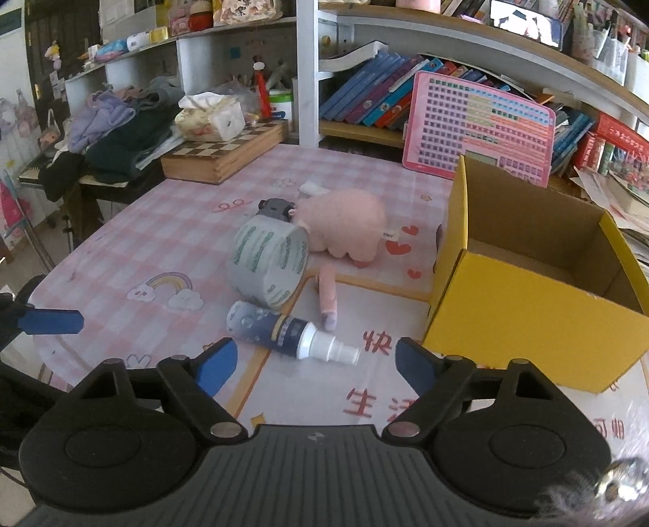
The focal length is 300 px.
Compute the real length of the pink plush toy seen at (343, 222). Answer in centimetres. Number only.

10.5

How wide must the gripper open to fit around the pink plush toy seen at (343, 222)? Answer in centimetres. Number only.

7.4

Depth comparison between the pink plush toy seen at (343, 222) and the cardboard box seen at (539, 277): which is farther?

pink plush toy

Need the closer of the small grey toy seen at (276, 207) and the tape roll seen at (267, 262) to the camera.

tape roll

